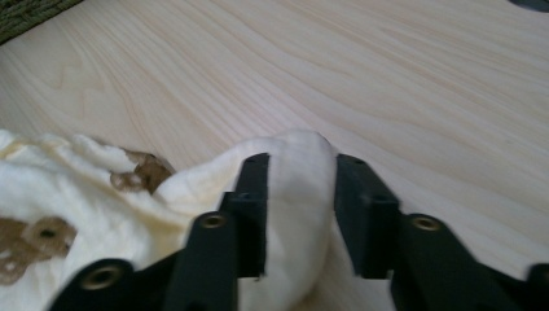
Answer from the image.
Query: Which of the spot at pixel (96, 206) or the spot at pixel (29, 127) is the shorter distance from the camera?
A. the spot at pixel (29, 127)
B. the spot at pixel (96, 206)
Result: B.
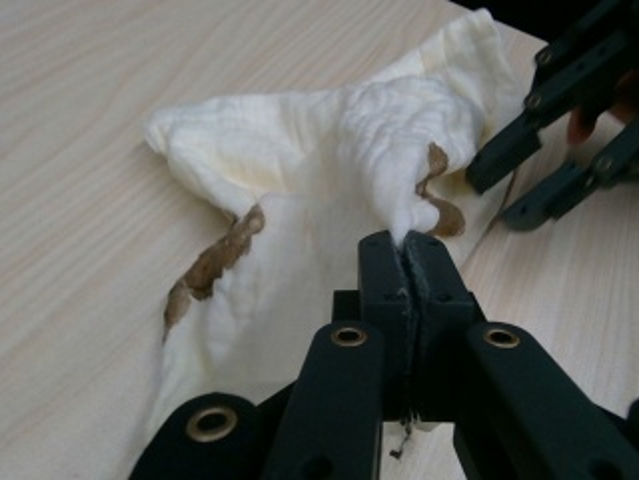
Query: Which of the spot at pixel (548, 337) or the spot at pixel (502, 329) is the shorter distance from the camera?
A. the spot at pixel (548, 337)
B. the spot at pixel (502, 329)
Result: B.
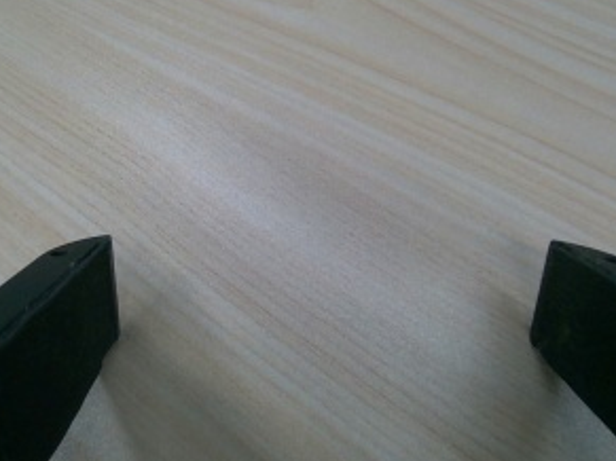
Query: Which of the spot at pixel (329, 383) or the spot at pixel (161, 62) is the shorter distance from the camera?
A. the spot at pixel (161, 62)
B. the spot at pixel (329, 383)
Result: B.
